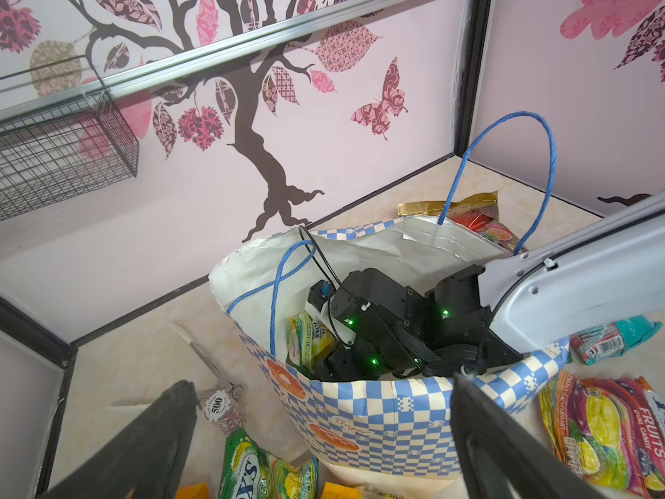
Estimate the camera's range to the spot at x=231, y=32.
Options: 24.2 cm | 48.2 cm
48.2 cm
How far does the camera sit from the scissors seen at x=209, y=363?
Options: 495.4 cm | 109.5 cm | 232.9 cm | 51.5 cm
51.5 cm
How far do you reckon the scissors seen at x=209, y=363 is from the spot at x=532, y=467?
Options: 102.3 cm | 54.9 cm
54.9 cm
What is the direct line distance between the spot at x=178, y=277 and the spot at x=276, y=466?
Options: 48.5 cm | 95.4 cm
48.5 cm
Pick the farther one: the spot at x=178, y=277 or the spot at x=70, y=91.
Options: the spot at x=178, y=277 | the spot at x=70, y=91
the spot at x=178, y=277
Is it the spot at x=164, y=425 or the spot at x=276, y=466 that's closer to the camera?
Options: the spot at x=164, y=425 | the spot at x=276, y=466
the spot at x=164, y=425
